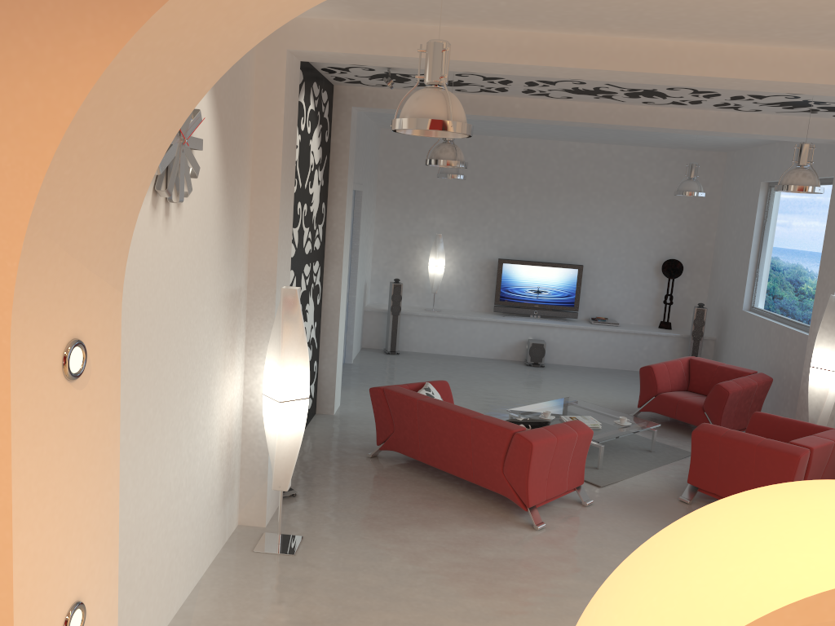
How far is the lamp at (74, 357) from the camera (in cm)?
177.1
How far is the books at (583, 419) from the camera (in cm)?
732.1
